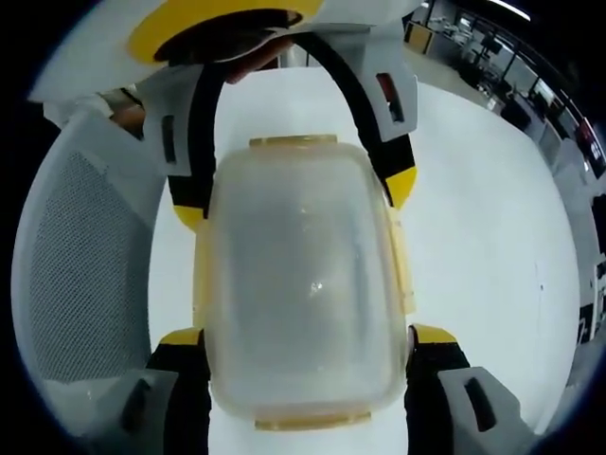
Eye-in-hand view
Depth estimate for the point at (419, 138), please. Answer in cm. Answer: 23.7 cm.
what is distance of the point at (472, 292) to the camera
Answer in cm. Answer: 16.3 cm.
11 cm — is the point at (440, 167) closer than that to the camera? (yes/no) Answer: No.
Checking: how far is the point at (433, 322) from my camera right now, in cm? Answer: 15.4 cm.
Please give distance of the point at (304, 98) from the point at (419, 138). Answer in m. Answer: 0.185 m.
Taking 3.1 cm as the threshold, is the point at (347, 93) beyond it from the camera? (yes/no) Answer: Yes.
